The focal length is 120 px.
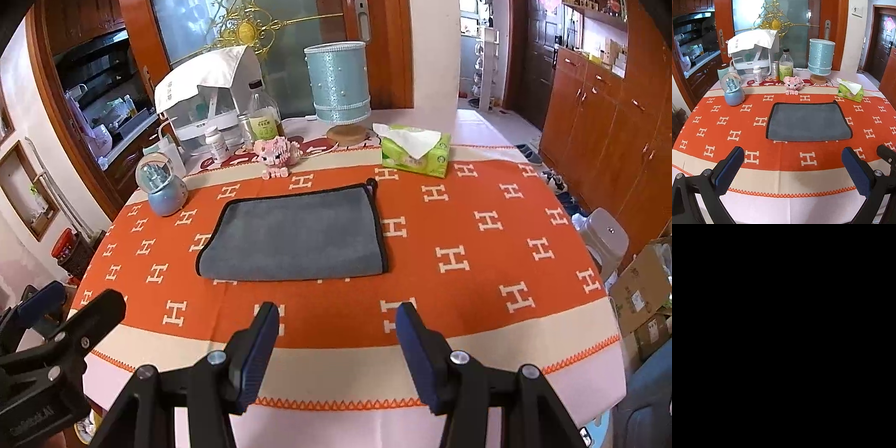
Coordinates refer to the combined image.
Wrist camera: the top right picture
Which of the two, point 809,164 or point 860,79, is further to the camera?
point 860,79

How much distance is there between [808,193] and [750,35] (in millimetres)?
772

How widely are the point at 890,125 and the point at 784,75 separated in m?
0.602

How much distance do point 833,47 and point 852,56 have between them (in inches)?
14.12

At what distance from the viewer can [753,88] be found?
62.9 cm

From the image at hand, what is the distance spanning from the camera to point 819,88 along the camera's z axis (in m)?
0.605

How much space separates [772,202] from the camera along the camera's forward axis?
23.6 cm

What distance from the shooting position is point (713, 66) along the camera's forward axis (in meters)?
1.605

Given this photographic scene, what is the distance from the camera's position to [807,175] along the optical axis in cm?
28.6

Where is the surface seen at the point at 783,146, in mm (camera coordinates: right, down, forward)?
(-3, 109, 363)

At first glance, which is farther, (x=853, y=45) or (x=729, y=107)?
(x=853, y=45)

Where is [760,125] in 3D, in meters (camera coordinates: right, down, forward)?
(-0.088, 0.050, 0.430)

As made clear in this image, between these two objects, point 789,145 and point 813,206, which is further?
point 789,145

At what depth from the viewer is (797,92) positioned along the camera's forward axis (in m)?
0.555

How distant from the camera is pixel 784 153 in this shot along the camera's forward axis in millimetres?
345

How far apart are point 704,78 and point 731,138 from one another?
155.5 cm

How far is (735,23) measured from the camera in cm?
60.6

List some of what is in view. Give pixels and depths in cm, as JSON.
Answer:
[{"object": "pale blue snow globe", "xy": [734, 92], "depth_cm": 48.4}]
